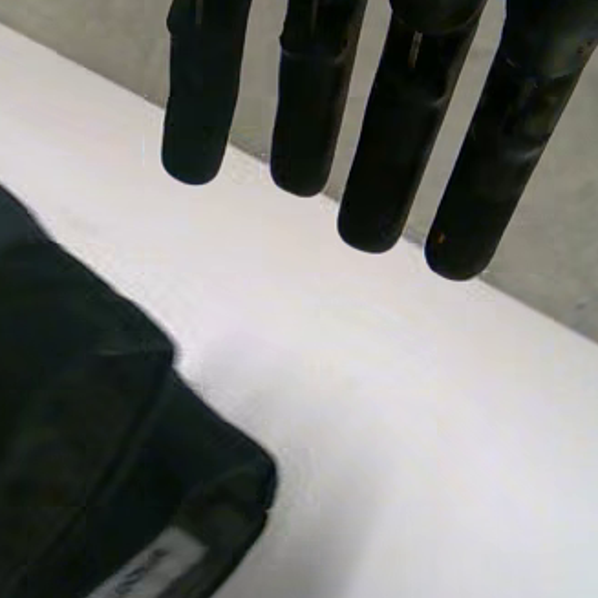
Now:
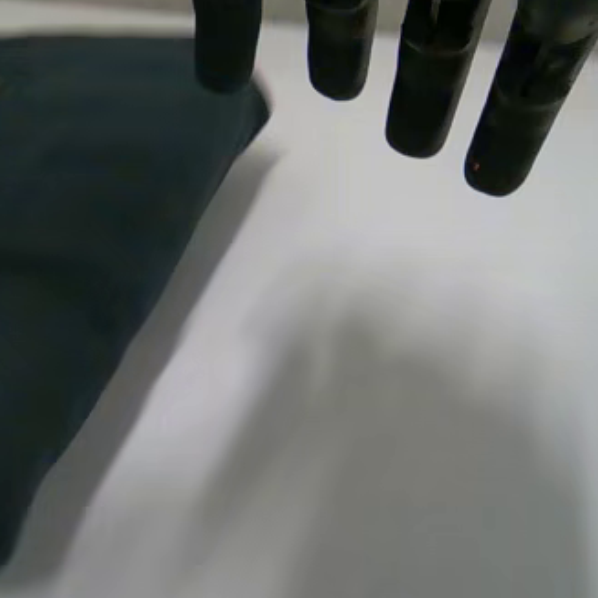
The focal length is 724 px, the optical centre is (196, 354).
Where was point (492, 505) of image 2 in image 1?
out of view
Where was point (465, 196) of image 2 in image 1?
[306, 461]
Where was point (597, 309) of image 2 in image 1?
out of view
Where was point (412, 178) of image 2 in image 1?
[262, 417]
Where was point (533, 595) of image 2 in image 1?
out of view
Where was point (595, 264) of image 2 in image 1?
out of view
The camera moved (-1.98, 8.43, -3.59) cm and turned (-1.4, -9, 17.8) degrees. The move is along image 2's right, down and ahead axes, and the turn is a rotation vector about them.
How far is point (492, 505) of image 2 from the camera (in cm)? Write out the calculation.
In image 1: out of view, so can't triangulate
Depth by eye ≈ 17.5 cm
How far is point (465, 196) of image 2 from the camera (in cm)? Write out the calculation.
In image 1: (306, 461)
Lens distortion: small
Corrected for the turn = (306, 461) rotated by (1.4, 9, -17.8) degrees = (450, 389)
Shift in y = 389 - 196 = 193 px
Pixels from centre = 389 - 354 = 35 px
Depth = (focal length · move down - pixels from centre · move ahead) / shift = (724 · 8.43 - 35 · (-3.59)) / 193 = (6103.32 - (-125.65)) / 193 = 6228.97 / 193 = 32.3 cm
